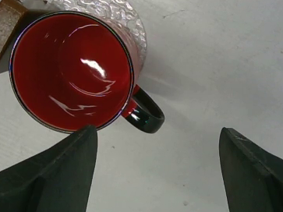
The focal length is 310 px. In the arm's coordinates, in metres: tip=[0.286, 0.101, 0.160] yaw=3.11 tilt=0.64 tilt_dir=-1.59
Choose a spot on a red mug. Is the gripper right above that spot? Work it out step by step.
Red mug: at (72, 69)
Where the gripper would land: (161, 78)
Offset right in the picture ≈ -0.084 m
Offset up in the picture ≈ 0.010 m
Picture right, in the arm's axes = (cos(yaw), sin(yaw)) = (cos(3.11), sin(3.11)) = (-1.000, 0.032)
Picture up, in the arm's axes = (-sin(yaw), cos(yaw)) = (-0.032, -1.000)
Move = offset right * picture right + offset up * picture up = -0.084 * (-1.000, 0.032) + 0.010 * (-0.032, -1.000) = (0.084, -0.013) m
New position = tip + move = (0.286, 0.101) + (0.084, -0.013) = (0.370, 0.088) m
Distance to move = sqrt(0.084^2 + (-0.013)^2) = 0.085 m
Lined up (within 0.02 m)? 0.085 >= 0.02, so no
